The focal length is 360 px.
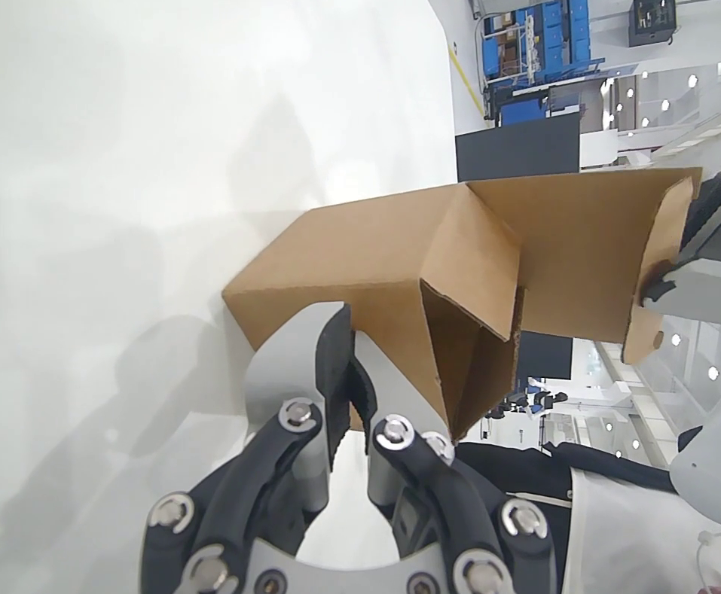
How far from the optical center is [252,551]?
57 millimetres

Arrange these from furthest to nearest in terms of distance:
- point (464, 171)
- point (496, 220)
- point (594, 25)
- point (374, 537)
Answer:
point (594, 25)
point (464, 171)
point (374, 537)
point (496, 220)

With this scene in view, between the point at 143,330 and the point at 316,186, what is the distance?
13.5cm

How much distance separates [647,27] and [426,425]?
7868 millimetres

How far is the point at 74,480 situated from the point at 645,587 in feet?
2.820

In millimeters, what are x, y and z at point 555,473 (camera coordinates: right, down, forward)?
(408, 367, 717)

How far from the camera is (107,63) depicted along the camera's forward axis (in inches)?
4.30

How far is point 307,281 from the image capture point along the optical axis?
5.36 inches

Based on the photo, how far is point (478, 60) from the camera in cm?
567.6

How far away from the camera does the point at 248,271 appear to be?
0.155 m

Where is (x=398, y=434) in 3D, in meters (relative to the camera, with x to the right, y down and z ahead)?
(0.009, 0.033, 0.085)

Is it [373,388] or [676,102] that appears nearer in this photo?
[373,388]

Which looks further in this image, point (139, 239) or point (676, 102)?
point (676, 102)

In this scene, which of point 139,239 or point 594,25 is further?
point 594,25

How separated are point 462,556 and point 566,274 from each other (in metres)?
0.148

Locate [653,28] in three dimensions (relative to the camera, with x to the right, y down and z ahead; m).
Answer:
(4.304, -3.959, 5.373)

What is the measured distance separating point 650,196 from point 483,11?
683.6 centimetres

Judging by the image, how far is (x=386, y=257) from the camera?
134mm

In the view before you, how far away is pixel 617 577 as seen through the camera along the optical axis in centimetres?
57.0

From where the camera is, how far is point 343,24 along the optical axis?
25.3 cm

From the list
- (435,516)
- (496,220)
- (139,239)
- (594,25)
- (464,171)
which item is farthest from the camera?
(594,25)

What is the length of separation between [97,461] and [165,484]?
1.04 inches

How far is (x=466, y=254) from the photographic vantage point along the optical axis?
0.143 meters
